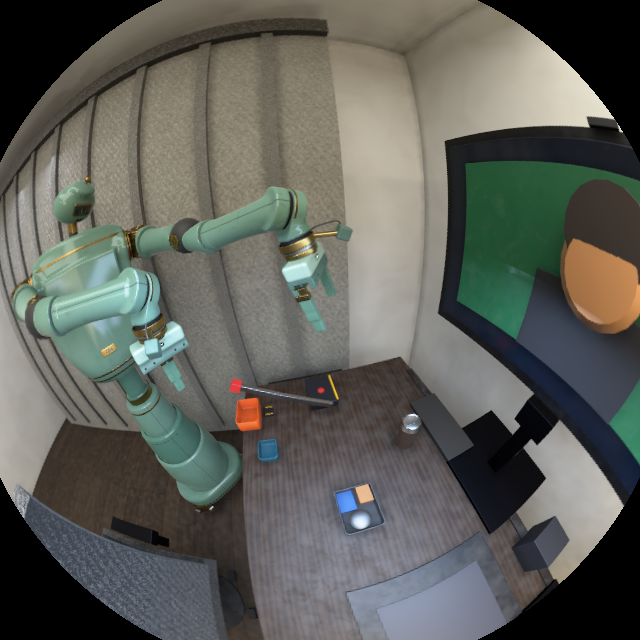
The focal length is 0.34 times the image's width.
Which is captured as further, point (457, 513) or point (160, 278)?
point (160, 278)

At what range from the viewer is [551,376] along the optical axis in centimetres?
22.8

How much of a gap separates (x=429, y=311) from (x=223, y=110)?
1.69m

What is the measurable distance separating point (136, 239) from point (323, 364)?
43.60 inches

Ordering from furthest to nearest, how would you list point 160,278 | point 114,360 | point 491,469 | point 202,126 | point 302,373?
point 302,373 > point 160,278 > point 202,126 > point 114,360 > point 491,469

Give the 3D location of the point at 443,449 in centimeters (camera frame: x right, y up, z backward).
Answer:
(36.9, -38.7, -48.8)

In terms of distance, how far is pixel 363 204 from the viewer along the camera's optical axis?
3.629ft

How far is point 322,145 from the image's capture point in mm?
716

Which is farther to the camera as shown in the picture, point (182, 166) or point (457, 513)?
point (182, 166)

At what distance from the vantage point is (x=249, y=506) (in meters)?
0.40

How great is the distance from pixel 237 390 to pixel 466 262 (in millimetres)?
708

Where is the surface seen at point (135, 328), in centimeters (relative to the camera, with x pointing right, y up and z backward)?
(-32.1, -1.5, -27.7)

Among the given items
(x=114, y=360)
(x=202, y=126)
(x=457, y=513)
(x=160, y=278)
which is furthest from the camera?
(x=160, y=278)

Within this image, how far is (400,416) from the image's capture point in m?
0.65

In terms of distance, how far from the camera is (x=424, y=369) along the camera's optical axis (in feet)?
5.06

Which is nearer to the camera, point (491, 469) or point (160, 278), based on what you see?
point (491, 469)

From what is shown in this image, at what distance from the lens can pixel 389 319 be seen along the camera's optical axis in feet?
4.97

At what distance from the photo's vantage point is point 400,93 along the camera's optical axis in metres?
0.76

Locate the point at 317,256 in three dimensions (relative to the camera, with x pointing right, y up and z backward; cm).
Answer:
(-0.4, 11.4, -37.6)

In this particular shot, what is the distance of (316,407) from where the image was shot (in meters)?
0.71

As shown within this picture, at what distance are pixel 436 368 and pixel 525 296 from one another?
1.25 meters

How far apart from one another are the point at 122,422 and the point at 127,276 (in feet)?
6.16

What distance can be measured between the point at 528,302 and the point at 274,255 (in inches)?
35.89
